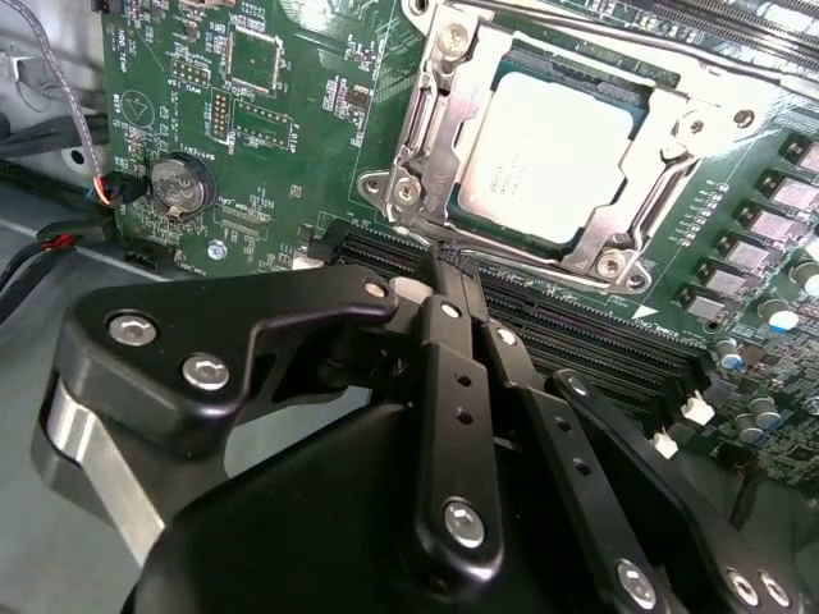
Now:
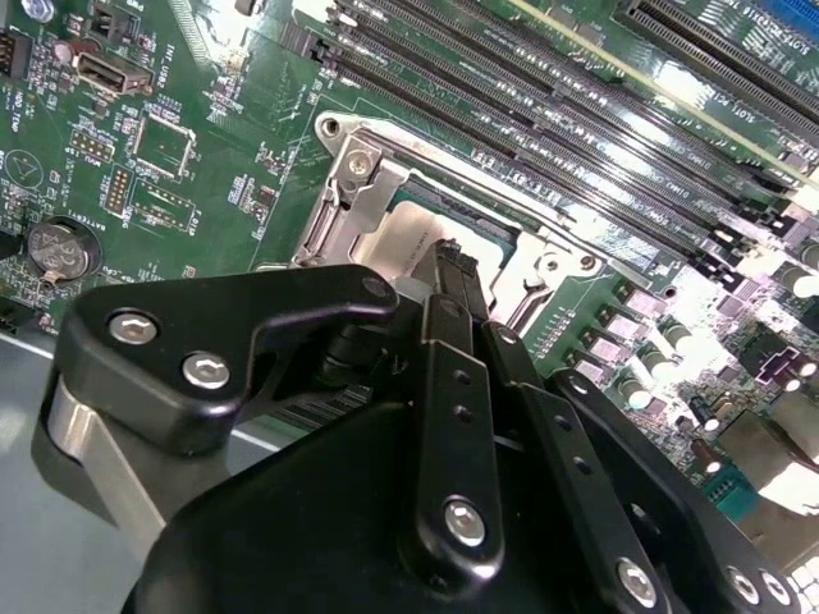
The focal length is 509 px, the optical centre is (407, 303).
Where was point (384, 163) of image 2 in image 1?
[482, 31]
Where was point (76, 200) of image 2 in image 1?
[185, 132]
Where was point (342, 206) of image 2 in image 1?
[440, 93]
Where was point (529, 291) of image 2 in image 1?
[667, 163]
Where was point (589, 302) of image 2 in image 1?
[746, 170]
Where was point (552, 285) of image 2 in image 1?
[697, 152]
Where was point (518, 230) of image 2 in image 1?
[651, 89]
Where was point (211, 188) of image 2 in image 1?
[305, 97]
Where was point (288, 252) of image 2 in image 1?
[389, 155]
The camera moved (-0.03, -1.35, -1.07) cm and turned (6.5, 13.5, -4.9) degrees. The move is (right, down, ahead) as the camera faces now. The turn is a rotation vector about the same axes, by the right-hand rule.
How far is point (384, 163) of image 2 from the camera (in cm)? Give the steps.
Same point in image 1: (482, 31)
Lens distortion: small
With the camera's turn undone = (482, 31) rotated by (-6.5, -13.5, 4.9) degrees = (380, 106)
Disparity in y = 106 - 163 = -57 px
Pixels from centre = 106 - 303 = -197 px
Depth = (focal length × move down - pixels from centre × move ahead) / disparity = (509 × (-1.35) - (-197) × (-1.07)) / (-57) = (-687.15 - 210.79) / (-57) = -897.94 / (-57) = 15.8 cm
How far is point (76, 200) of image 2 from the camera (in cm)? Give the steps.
Same point in image 1: (185, 132)
Lens distortion: small
With the camera's turn undone = (185, 132) rotated by (-6.5, -13.5, 4.9) degrees = (50, 150)
Disparity in y = 150 - 200 = -50 px
Pixels from centre = 150 - 303 = -153 px
Depth = (focal length × move down - pixels from centre × move ahead) / disparity = (509 × (-1.35) - (-153) × (-1.07)) / (-50) = (-687.15 - 163.71) / (-50) = -850.86 / (-50) = 17.0 cm
